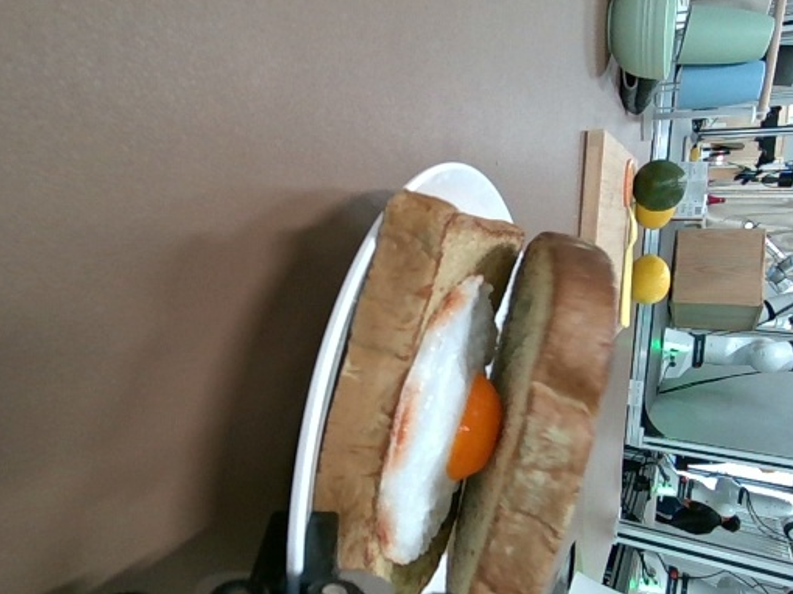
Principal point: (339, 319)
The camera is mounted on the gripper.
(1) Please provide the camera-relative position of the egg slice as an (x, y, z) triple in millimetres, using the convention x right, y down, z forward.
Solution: 32, 8, 165
